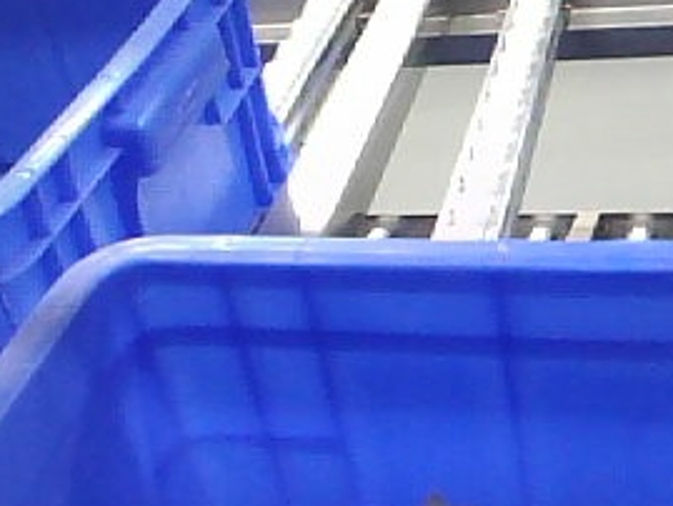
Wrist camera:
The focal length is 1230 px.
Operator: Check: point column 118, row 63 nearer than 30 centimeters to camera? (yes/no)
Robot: no
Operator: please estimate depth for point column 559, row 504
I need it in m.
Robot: Somewhere near 0.434 meters.
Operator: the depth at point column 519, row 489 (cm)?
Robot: Somewhere near 43.5 centimeters.
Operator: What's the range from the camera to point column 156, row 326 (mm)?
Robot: Somewhere near 431 millimeters.
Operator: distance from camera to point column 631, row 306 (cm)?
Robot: 37.6 centimeters, roughly.
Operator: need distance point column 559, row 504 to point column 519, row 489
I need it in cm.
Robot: Estimated: 1.5 centimeters.
